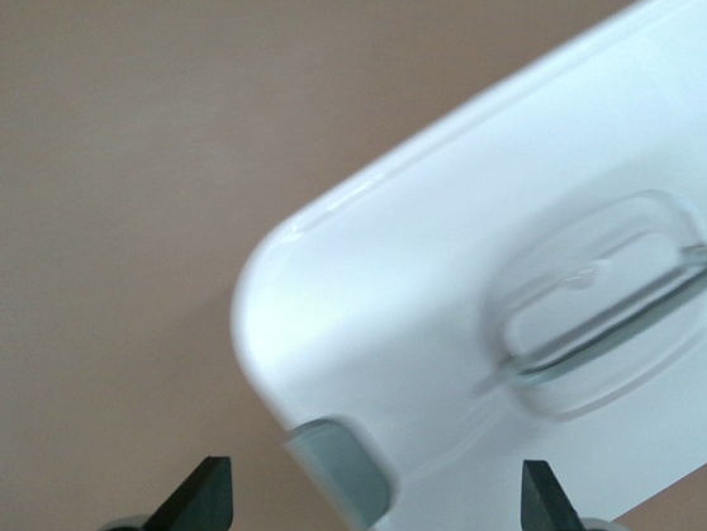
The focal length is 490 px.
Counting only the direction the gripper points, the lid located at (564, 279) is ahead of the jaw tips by 89 mm.
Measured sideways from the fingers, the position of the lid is 88 mm to the right.
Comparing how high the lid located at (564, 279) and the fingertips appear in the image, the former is higher.
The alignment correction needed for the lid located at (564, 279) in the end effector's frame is 88 mm to the right and 57 mm up.
